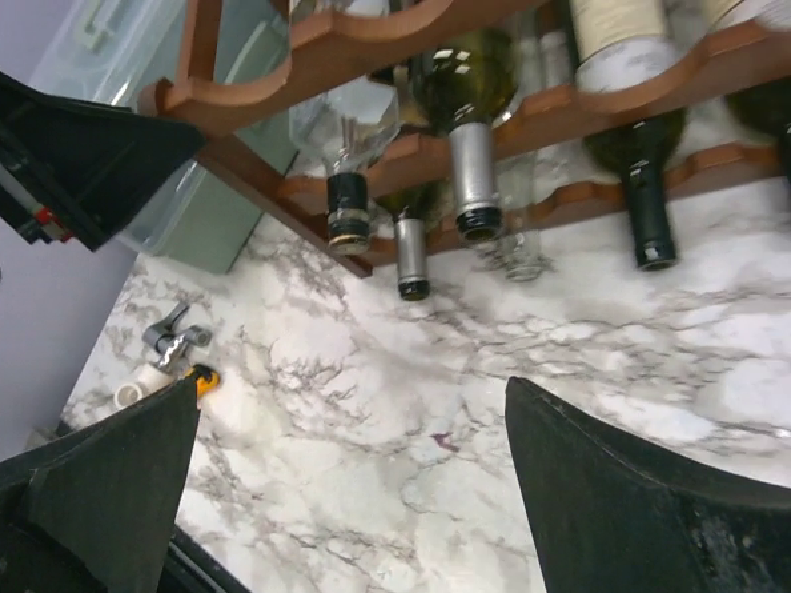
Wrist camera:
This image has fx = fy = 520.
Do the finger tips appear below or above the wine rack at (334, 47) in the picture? The finger tips appear below the wine rack at (334, 47) in the picture.
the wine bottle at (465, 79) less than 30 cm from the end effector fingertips yes
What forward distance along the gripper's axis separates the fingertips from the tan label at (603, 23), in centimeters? Approximately 33.4 cm.
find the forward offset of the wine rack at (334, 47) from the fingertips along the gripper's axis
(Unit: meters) About 0.197 m along the axis.
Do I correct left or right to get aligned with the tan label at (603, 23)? Right, no doubt.
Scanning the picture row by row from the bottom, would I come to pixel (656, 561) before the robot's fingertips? Yes.
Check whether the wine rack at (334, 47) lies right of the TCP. no
